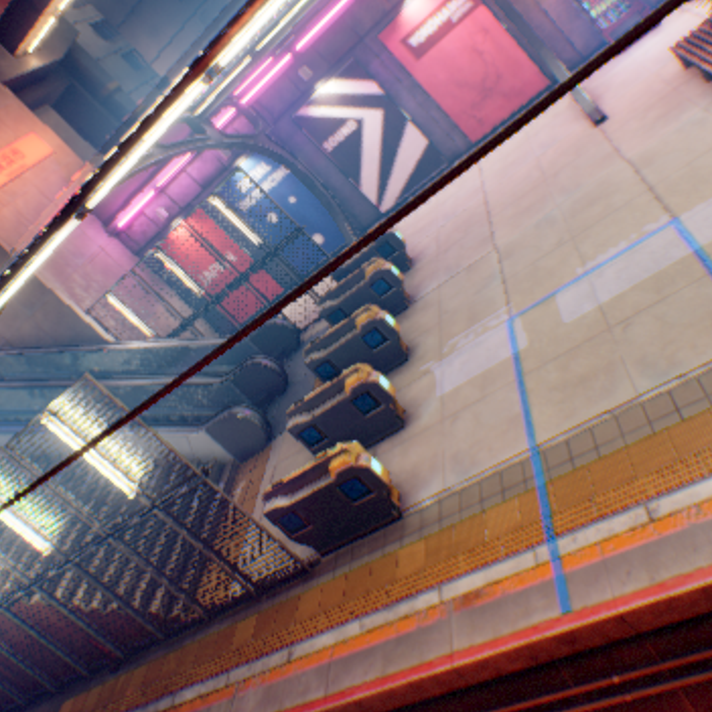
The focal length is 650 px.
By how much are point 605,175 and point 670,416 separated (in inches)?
256

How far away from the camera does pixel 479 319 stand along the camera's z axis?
506 inches

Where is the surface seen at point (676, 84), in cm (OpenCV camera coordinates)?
(652, -568, 1366)

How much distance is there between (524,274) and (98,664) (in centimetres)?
1167

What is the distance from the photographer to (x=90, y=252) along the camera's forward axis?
69.3ft

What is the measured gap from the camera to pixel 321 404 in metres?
12.4

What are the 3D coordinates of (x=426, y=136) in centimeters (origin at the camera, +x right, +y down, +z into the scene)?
(213, -676, 1946)

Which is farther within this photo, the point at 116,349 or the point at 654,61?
the point at 116,349

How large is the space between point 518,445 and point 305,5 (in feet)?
34.9

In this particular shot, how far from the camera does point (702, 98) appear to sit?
12.6 m

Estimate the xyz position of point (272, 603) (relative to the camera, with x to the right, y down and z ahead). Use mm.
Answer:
(-1461, 3956, 11455)

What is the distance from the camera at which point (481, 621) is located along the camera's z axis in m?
8.41

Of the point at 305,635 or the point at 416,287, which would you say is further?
the point at 416,287

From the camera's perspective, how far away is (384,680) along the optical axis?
8.83 metres

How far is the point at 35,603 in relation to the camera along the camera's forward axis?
1342cm

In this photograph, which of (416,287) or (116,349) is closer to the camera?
(416,287)

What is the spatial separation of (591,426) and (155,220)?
17293 mm

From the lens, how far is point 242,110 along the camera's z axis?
18.3 metres

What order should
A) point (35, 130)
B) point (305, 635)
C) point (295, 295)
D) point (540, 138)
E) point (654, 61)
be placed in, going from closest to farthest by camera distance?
1. point (295, 295)
2. point (305, 635)
3. point (654, 61)
4. point (540, 138)
5. point (35, 130)

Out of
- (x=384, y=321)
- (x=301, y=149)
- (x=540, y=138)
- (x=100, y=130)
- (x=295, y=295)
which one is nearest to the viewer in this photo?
(x=295, y=295)

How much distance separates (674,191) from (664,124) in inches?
98.9

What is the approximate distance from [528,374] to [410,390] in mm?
2713

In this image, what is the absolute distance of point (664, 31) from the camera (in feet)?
52.0
